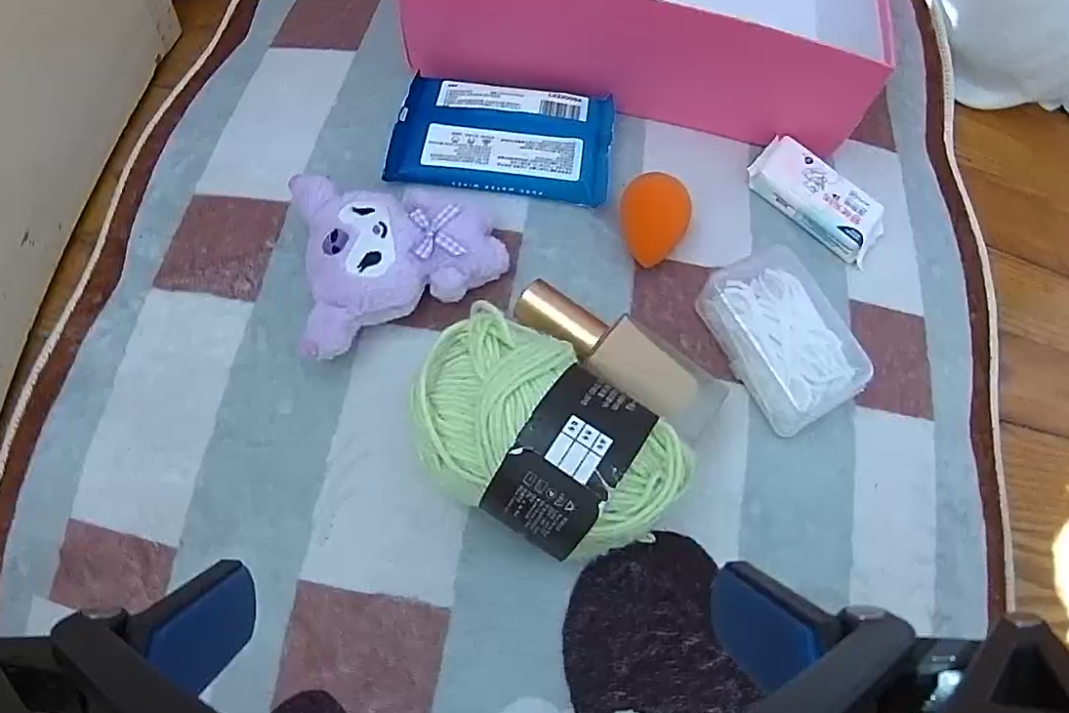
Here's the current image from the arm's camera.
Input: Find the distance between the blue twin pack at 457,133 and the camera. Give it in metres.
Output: about 0.401 metres
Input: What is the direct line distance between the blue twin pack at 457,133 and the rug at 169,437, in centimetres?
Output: about 23.1 centimetres
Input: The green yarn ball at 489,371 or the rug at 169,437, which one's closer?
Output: the green yarn ball
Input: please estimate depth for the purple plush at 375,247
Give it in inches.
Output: about 13.6 inches
